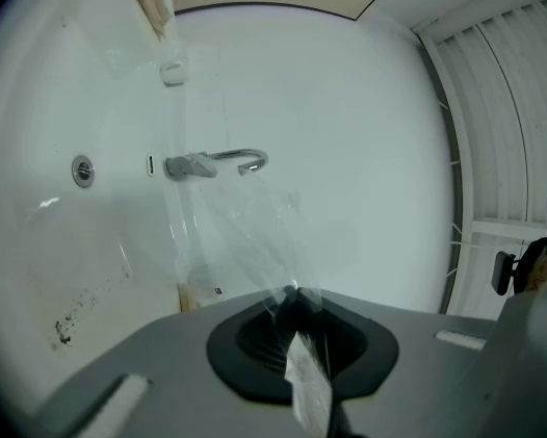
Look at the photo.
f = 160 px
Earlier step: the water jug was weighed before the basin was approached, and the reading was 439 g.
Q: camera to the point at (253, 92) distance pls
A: Looks like 44.3 centimeters.
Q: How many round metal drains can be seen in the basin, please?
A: One
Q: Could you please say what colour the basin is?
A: The basin is white.
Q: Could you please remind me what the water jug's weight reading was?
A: 439 g
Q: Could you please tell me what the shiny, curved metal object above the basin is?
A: A tap
